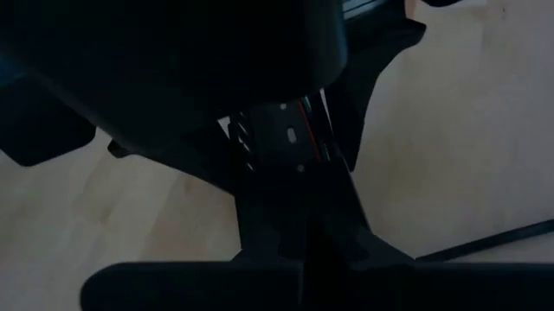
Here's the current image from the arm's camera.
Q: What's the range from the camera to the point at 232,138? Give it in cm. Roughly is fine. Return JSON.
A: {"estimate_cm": 12}
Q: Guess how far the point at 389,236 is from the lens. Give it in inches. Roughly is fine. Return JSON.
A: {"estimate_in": 5}
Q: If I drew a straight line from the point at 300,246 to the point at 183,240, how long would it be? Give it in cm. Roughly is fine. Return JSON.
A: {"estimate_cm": 12}
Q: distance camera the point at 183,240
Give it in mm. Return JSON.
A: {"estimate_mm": 169}
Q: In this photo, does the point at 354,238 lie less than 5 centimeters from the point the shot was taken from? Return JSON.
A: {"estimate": false}
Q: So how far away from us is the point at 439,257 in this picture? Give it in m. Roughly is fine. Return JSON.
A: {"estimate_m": 0.13}
